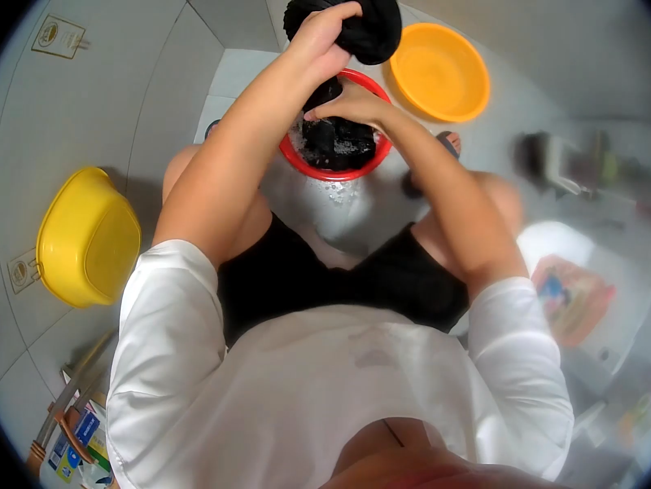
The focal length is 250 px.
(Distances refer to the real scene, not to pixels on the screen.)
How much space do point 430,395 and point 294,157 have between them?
2.256 ft

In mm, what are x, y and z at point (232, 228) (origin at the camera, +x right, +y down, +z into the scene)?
(-114, -19, 294)

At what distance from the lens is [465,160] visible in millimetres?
868

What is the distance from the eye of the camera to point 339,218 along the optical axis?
88.6cm

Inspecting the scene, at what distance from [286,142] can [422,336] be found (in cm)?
65.7

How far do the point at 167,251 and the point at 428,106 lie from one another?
0.819m

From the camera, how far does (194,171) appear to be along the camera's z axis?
230mm

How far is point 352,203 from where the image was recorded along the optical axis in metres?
0.875

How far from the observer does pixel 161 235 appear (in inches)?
9.46

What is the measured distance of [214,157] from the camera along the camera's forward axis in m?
0.227

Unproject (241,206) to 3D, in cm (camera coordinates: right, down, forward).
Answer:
(-9.8, -4.3, 27.9)

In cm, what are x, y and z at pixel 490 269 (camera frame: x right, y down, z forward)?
(21.6, 3.4, 27.6)

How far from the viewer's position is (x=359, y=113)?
335mm

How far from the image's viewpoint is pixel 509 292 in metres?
0.234

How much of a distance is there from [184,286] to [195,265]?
0.027 metres

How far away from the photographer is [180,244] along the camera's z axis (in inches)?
9.11
